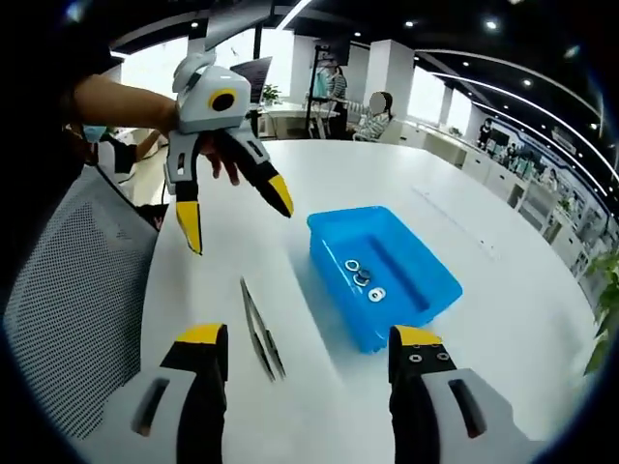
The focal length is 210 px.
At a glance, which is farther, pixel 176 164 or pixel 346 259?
pixel 346 259

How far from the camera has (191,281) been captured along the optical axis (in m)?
0.212

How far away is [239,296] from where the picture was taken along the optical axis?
209 millimetres

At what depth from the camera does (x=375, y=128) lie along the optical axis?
183.7cm

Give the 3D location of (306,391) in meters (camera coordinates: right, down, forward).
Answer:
(-0.004, 0.132, 0.139)

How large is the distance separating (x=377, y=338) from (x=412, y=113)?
17.994 feet

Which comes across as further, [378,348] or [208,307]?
[208,307]

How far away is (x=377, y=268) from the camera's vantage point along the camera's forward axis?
256 mm

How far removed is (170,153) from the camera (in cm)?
15.4

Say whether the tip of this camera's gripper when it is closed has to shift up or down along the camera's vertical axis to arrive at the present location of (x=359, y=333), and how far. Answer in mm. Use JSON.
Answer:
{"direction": "down", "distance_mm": 28}

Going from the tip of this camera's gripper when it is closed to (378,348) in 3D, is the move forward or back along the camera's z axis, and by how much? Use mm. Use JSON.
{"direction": "forward", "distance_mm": 30}

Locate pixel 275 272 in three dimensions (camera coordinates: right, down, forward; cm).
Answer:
(-4.3, 4.3, 24.1)

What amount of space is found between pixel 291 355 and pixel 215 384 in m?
0.092

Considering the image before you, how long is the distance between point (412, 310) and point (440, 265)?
0.062 meters

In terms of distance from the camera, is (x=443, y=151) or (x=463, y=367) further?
(x=443, y=151)

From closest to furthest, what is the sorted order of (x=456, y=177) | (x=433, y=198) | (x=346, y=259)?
(x=346, y=259) < (x=433, y=198) < (x=456, y=177)

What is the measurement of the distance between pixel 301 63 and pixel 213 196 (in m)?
4.318

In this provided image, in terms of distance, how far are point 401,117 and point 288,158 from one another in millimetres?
4486

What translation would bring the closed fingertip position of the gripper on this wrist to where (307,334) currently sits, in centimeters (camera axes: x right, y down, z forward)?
(-0.8, 3.4, 5.8)

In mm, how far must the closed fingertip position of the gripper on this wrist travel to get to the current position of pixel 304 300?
90

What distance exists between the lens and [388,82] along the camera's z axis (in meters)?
3.103

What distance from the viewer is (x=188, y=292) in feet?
0.659

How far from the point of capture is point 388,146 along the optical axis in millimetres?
864

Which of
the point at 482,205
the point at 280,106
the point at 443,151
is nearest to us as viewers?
the point at 482,205

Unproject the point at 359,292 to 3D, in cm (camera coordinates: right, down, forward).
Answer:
(5.5, 6.4, 22.4)

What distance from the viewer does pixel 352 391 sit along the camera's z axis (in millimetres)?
139

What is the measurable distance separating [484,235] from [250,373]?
523mm
